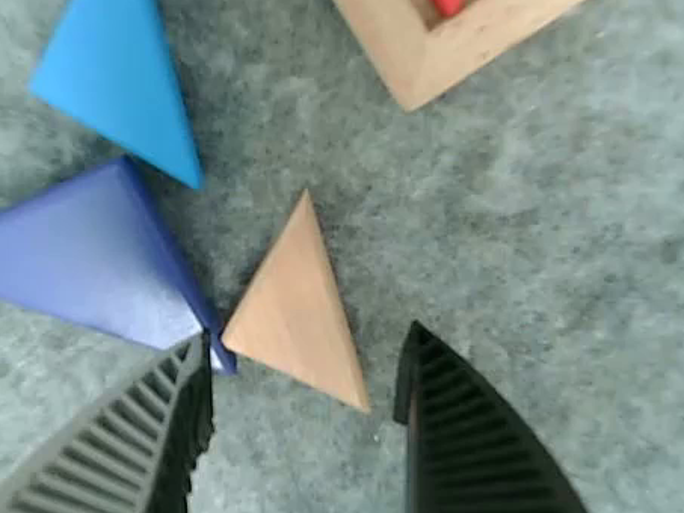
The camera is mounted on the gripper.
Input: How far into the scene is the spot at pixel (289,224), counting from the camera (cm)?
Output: About 12.3 cm
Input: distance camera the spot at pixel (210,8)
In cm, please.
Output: About 11.0 cm
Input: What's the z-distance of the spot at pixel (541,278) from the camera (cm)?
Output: About 13.9 cm
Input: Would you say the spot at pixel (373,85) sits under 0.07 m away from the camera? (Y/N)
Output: N
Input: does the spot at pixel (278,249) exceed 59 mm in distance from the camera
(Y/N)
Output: Y
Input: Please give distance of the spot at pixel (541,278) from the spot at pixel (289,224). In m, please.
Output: About 0.052 m
